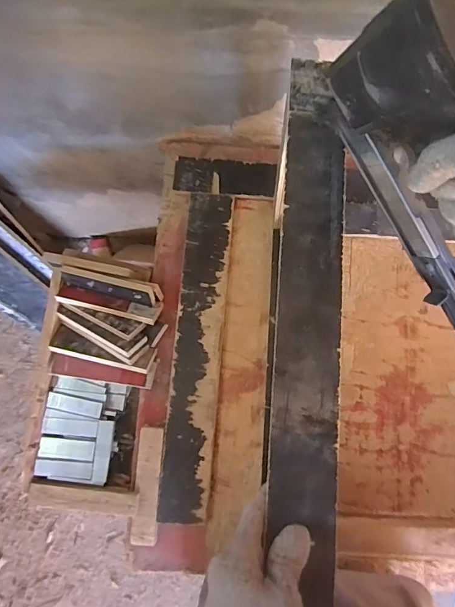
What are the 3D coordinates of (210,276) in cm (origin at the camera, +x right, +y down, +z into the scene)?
(-2.8, -5.2, 81.8)

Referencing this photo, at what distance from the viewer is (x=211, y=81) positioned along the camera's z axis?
27.09 inches

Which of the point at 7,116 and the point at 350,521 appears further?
the point at 7,116

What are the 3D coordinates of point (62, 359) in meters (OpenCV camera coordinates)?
(-0.294, 0.100, 0.833)

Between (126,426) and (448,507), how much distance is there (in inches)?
23.87

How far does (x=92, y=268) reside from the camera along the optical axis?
0.802 metres

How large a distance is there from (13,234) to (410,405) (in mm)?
977

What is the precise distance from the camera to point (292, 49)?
59.0 centimetres

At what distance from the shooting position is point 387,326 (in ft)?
2.563

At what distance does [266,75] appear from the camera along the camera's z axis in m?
0.650

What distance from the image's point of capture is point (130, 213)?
129.3 cm

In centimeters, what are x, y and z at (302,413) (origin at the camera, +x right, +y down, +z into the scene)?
(6.8, 9.8, 38.3)

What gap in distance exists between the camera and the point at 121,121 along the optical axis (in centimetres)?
81.1

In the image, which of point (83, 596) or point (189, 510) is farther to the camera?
point (83, 596)

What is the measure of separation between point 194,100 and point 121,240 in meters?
0.801

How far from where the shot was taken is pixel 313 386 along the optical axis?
0.385m

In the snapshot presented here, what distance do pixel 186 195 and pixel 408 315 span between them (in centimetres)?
48.7

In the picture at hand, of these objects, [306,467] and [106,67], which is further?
[106,67]

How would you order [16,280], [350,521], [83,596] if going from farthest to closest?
[83,596] → [16,280] → [350,521]

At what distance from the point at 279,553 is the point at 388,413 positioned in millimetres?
491

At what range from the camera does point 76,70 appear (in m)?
0.693

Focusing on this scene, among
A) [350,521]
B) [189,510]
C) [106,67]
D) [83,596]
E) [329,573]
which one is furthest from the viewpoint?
[83,596]
